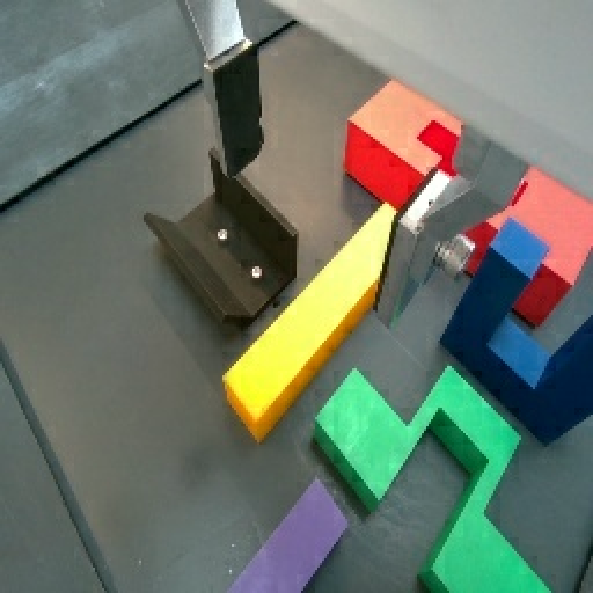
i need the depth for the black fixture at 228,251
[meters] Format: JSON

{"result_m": 0.360}

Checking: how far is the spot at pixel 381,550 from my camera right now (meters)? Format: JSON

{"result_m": 0.252}

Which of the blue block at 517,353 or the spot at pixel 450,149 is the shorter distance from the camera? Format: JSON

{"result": "blue block at 517,353"}

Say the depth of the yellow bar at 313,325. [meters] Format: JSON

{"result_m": 0.288}

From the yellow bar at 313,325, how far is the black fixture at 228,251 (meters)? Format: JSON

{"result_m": 0.119}

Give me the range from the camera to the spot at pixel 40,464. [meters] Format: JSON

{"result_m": 0.264}

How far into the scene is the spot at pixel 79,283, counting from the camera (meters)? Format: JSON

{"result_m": 0.349}

